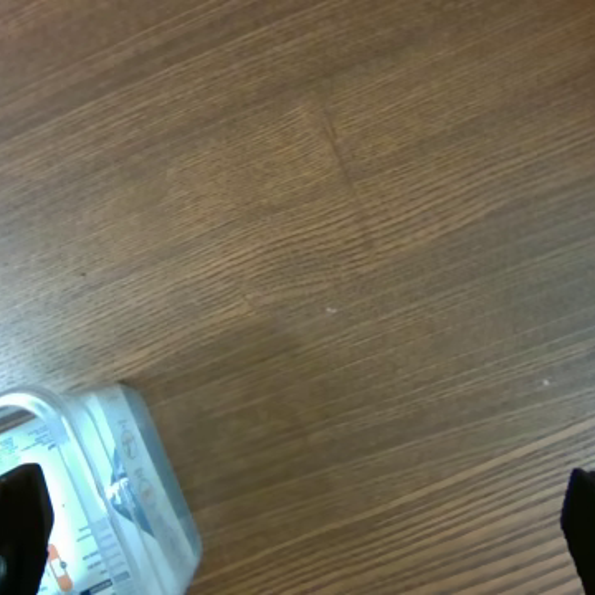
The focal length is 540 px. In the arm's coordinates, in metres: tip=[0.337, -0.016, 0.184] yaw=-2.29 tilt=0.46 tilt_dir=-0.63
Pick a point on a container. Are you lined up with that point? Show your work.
Container: pixel (136, 480)
Going straight down, the gripper lands at: (337, 371)
Error right in the picture ~ -0.098 m
Error up in the picture ~ -0.052 m
Picture right, in the arm's axes = (cos(yaw), sin(yaw)) = (cos(-2.29), sin(-2.29)) = (-0.659, -0.752)
Picture up, in the arm's axes = (-sin(yaw), cos(yaw)) = (0.752, -0.659)
Move = error right * picture right + error up * picture up = -0.098 * (-0.659, -0.752) + (-0.052) * (0.752, -0.659) = (0.025, 0.108) m
New position = tip + move = (0.337, -0.016) + (0.025, 0.108) = (0.362, 0.092) m
Distance to move = sqrt(0.025**2 + 0.108**2) = 0.111 m
Lined up (within 0.02 m)? 0.111 >= 0.02, so no
